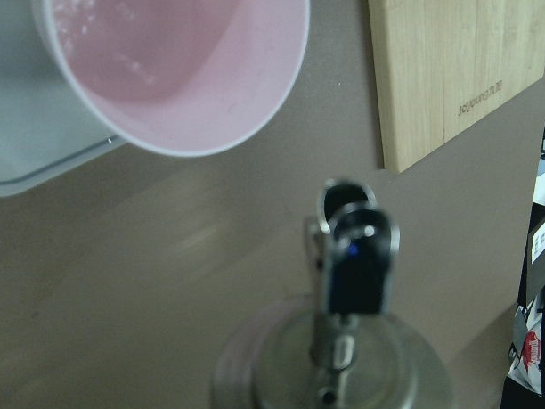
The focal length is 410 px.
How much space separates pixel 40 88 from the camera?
0.557 ft

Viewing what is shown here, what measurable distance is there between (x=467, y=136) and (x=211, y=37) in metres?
0.357

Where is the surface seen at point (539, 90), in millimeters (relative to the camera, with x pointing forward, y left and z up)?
(490, -321, 137)

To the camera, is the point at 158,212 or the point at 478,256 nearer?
the point at 158,212

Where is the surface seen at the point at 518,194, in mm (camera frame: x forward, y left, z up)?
(561, -338, 13)

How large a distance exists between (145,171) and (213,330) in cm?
14.4

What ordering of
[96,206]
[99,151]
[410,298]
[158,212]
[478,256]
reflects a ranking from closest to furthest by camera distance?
[99,151]
[96,206]
[158,212]
[410,298]
[478,256]

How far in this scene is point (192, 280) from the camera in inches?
11.61

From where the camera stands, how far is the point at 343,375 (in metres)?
0.169

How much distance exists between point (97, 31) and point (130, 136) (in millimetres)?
82

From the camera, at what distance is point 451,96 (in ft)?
1.205

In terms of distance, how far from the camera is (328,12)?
0.281 metres

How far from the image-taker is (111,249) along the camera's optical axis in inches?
9.91

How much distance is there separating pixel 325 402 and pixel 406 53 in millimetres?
261

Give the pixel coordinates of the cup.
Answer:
(169, 64)

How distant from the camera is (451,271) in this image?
0.524 meters

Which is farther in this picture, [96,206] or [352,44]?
[352,44]

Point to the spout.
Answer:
[351, 260]

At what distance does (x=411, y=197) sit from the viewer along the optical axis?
0.416m
